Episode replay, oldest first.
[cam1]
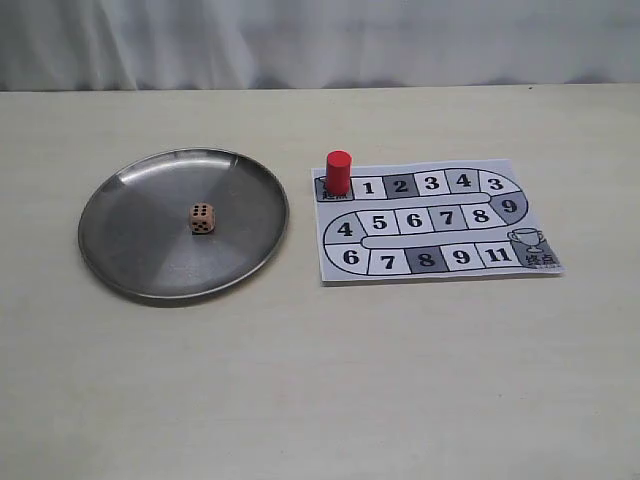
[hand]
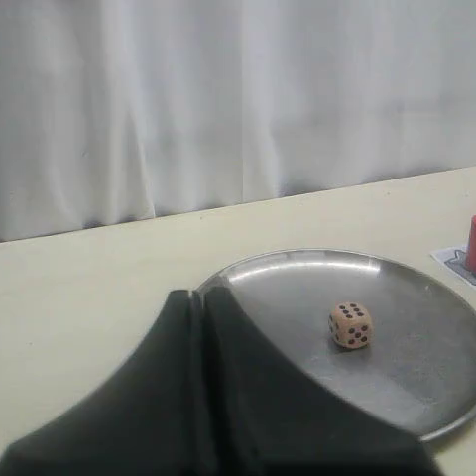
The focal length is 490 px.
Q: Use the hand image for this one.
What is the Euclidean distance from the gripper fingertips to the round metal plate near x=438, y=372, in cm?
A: 32.8
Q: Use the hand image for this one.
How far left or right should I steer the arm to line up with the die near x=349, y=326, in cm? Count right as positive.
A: 12.1
